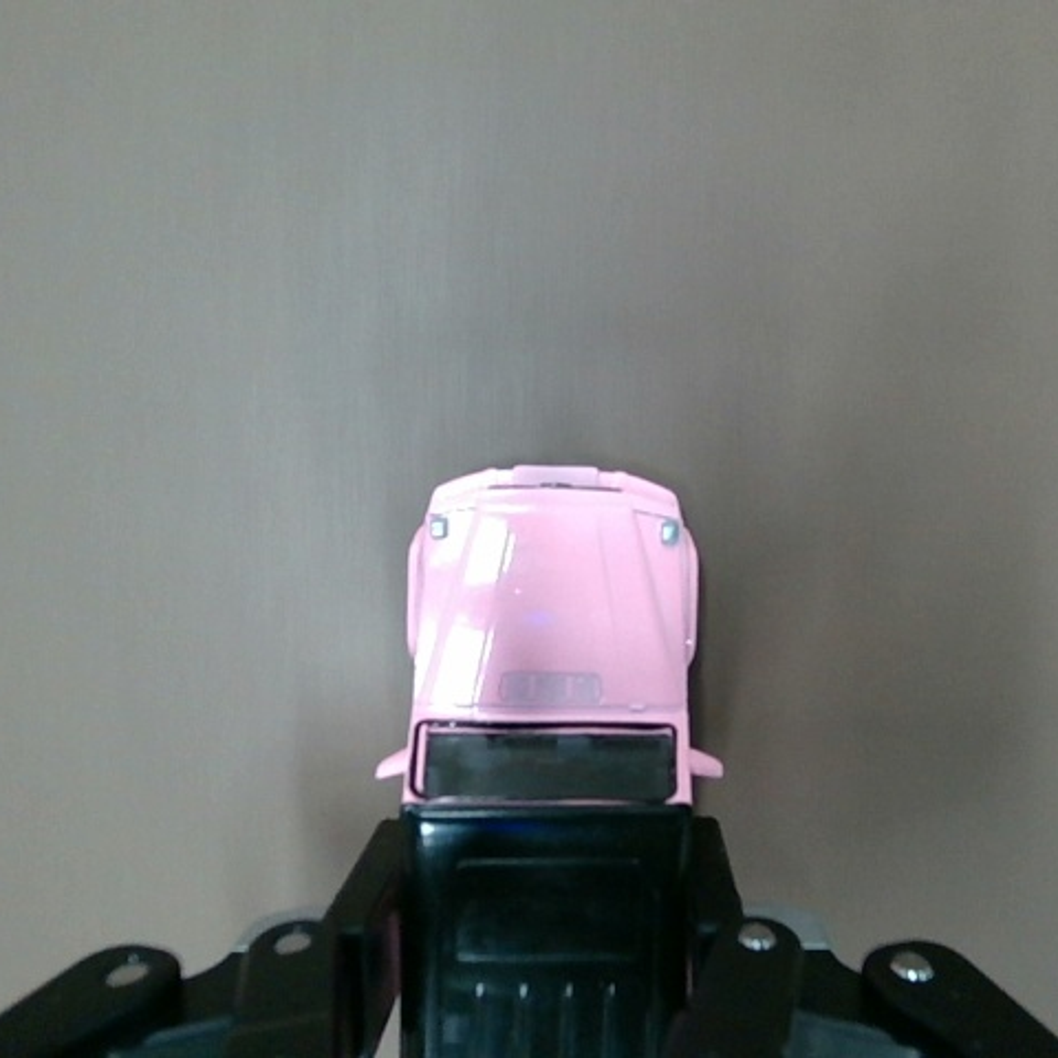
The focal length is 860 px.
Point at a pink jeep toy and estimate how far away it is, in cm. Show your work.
Position in the image: (552, 574)
Endpoints: (548, 468), (548, 801)
Size in pixels = 801 - 468 = 333 px
Actual size: about 5.7 cm
Distance from the camera = focal length * actual size / size in pixels = 860 * 5.7 / 333 = 14.7 cm
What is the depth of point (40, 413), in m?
0.167
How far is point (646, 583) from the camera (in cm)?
14.5
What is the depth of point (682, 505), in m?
0.170
